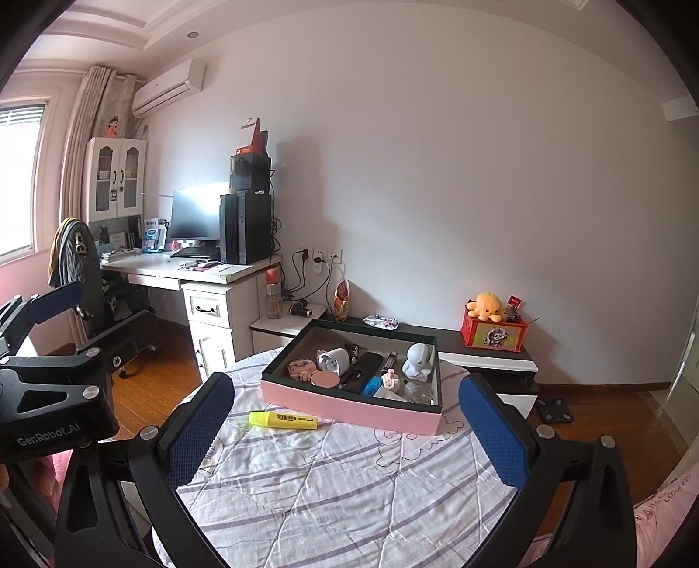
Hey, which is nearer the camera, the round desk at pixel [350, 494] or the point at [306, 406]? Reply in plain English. Depth-wise, of the round desk at pixel [350, 494] and the point at [306, 406], the nearer is the round desk at pixel [350, 494].
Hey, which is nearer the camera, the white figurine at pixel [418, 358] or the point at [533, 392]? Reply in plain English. Depth-wise, of the white figurine at pixel [418, 358] and the point at [533, 392], the nearer is the white figurine at pixel [418, 358].
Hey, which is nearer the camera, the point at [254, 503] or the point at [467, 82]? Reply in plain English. Depth-wise, of the point at [254, 503] and the point at [467, 82], the nearer is the point at [254, 503].
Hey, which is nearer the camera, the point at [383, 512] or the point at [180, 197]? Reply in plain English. Depth-wise, of the point at [383, 512] and the point at [180, 197], the nearer is the point at [383, 512].
